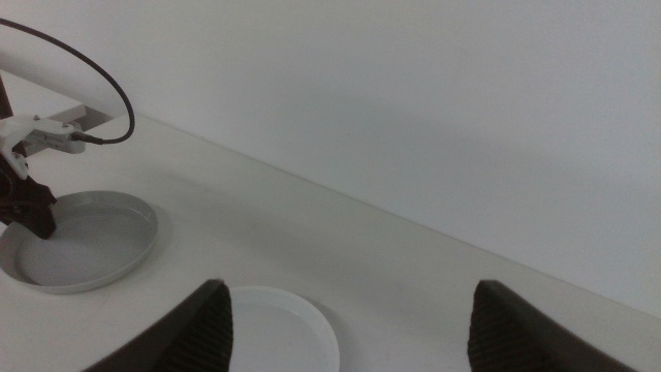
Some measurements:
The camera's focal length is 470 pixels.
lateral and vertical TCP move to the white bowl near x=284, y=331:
5.9 centimetres to the left / 26.3 centimetres down
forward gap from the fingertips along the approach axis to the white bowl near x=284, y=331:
33.4 centimetres
